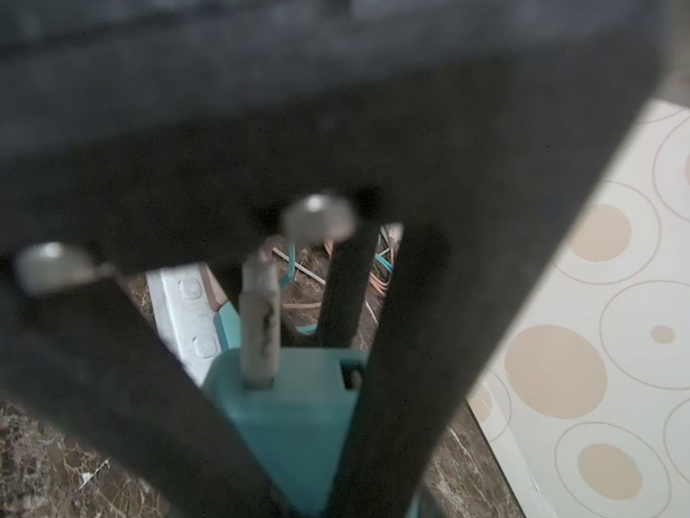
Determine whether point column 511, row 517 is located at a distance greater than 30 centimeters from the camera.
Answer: yes
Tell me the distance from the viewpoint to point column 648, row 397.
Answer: around 45.6 centimeters
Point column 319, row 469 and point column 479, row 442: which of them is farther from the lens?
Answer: point column 479, row 442
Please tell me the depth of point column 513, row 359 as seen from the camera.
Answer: around 53.5 centimeters
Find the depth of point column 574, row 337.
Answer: around 49.2 centimeters
